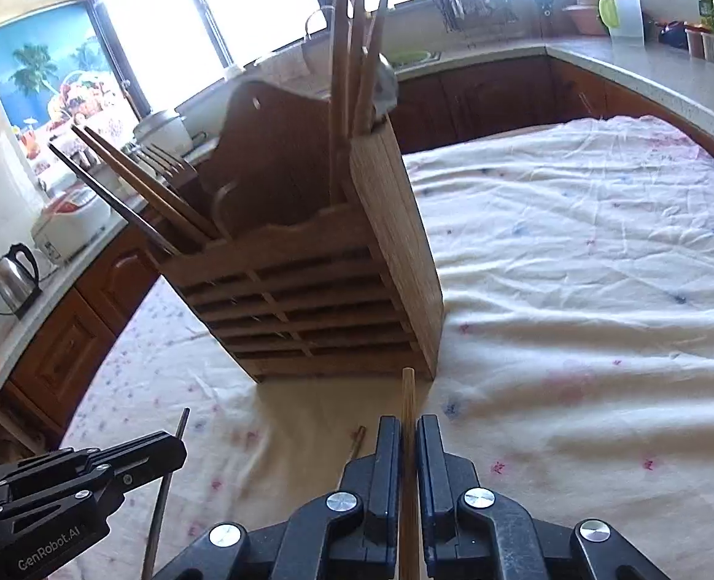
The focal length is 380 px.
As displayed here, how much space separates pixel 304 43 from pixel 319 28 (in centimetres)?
11.5

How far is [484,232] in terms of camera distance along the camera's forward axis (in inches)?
11.93

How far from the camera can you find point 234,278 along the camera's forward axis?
0.200 metres

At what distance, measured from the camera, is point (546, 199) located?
1.006ft

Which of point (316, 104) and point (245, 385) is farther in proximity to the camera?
point (245, 385)

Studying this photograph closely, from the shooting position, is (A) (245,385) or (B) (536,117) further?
(B) (536,117)

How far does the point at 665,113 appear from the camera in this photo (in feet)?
1.177

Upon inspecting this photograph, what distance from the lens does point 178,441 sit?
163mm

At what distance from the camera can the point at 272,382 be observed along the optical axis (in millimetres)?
264

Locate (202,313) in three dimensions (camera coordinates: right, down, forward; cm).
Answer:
(-10.1, 1.4, 23.3)

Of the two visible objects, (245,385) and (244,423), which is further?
(245,385)

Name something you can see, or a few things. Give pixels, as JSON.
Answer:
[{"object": "wooden chopstick", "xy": [408, 399]}, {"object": "curved countertop", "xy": [703, 92]}]

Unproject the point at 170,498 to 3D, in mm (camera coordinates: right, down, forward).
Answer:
(-138, 140, 215)

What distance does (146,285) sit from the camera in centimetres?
118.8

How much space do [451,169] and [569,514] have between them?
14.94 inches

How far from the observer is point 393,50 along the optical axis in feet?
4.666

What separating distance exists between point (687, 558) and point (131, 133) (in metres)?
2.605

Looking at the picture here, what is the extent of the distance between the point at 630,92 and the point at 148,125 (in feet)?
6.298
